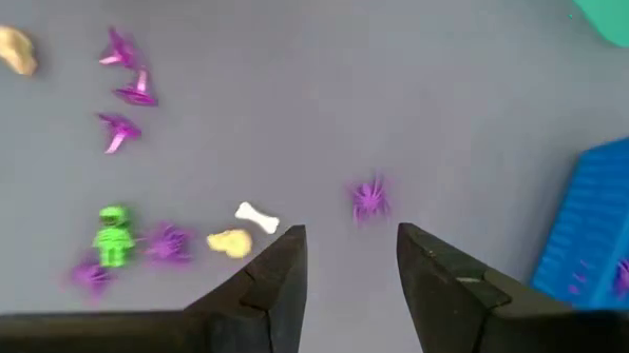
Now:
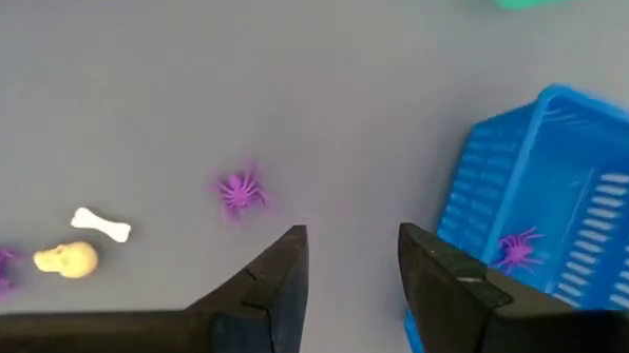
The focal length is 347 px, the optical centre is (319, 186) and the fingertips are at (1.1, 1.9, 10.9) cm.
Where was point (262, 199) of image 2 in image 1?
[387, 206]
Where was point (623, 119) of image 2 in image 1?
out of view
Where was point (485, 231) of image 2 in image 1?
[602, 257]
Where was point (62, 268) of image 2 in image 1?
[227, 248]
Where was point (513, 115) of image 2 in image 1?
out of view
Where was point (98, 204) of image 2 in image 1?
[258, 201]
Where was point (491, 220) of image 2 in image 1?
[609, 246]
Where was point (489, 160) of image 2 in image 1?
[604, 184]
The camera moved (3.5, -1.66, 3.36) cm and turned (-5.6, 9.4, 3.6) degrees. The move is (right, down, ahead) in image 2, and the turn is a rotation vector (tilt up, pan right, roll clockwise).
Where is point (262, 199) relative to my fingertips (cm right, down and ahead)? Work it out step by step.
Match in image 1: (387, 206)
Lens distortion: small
With the camera's turn undone = (387, 206) rotated by (5.6, -9.4, -3.6) degrees = (329, 169)
Shift in x = 329 - 262 = 67 px
Pixels from centre = 329 - 319 = 10 px
Depth = (focal length × move right - pixels from centre × move ahead) / shift = (347 × 3.5 - 10 × 3.36) / 67 = (1214.5 - 33.6) / 67 = 1180.9 / 67 = 17.6 cm
Right of the camera = (x - centre x) × depth / focal length = (262 - 319) × 17.6 / 347 = -2.9 cm
Down from the camera = (y - centre y) × depth / focal length = (199 - 186) × 17.6 / 347 = 0.7 cm
Offset = (right, down, depth) - fingertips = (-2.9, 0.7, 17.6) - (1.1, 1.9, 10.9) = (-4.0, -1.2, 6.7) cm
Between the fingers? no
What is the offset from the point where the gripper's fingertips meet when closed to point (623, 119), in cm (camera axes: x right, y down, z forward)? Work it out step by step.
Match in image 1: out of view, so can't triangulate
Estimated depth ≈ 14.3 cm
Right of the camera ≈ 12.7 cm
Down from the camera ≈ -2.8 cm
Offset = (right, down, depth) - fingertips = (12.7, -2.8, 14.3) - (1.1, 1.9, 10.9) = (11.6, -4.7, 3.4) cm
Between the fingers? no
